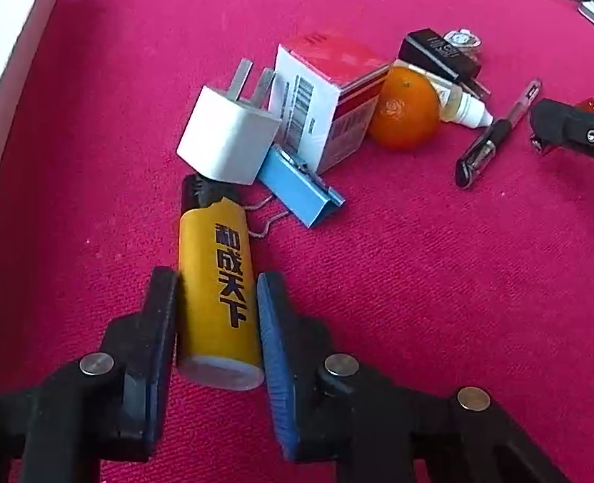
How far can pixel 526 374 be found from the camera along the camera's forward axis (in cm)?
15.3

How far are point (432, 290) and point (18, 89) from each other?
0.648 feet

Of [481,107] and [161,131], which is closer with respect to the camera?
[161,131]

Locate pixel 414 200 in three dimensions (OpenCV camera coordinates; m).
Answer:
(0.052, -0.017, 0.188)

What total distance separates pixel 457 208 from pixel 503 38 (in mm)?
210

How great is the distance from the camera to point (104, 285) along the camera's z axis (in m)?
0.137

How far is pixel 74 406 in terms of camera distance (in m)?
0.066

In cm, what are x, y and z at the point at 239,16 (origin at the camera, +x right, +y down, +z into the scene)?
(-3.2, -13.7, 24.2)

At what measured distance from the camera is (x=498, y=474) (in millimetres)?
61

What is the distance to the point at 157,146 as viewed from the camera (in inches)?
6.85

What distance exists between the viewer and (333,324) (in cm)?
14.9

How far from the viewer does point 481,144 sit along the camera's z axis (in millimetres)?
204

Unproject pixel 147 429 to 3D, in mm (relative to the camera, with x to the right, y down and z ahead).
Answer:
(-25, 35, 71)

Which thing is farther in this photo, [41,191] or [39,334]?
[41,191]

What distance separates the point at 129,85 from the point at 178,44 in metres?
0.044

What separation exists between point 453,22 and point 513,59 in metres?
0.055

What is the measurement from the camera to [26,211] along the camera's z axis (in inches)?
5.63

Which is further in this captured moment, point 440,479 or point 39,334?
point 39,334

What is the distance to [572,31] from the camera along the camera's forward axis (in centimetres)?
36.6

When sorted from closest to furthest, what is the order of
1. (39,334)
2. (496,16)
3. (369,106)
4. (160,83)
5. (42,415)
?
1. (42,415)
2. (39,334)
3. (369,106)
4. (160,83)
5. (496,16)

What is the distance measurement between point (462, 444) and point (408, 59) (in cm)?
22.2

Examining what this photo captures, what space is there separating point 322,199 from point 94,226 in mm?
83

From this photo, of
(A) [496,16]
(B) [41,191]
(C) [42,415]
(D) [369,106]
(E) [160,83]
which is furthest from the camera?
(A) [496,16]
